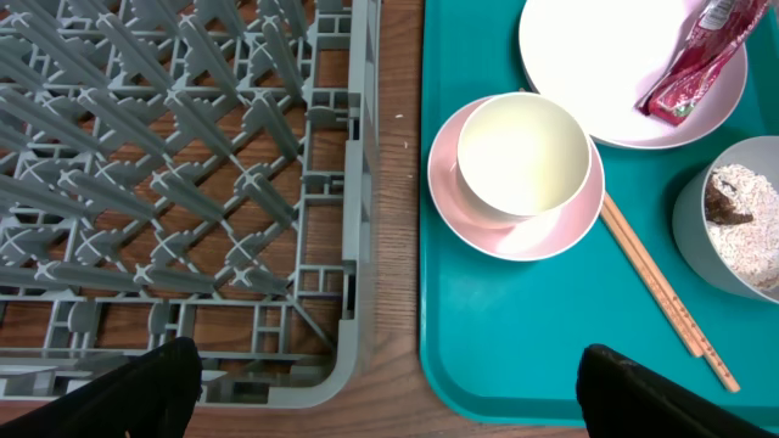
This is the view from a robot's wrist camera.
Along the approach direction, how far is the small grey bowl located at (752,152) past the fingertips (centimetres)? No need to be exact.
about 21 cm
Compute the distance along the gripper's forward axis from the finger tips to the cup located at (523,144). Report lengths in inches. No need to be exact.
about 6 in
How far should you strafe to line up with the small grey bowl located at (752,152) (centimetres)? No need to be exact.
right: 27 cm
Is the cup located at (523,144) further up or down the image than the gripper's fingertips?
up
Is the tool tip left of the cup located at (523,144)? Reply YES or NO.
YES
